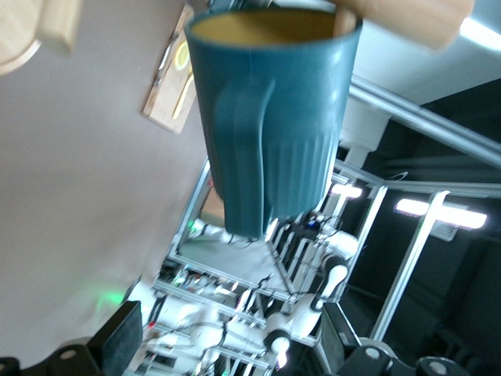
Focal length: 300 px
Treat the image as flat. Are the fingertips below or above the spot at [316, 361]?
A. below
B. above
B.
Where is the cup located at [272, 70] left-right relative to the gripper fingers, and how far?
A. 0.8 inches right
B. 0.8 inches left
A.
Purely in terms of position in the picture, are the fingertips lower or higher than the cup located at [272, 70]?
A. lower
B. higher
A.
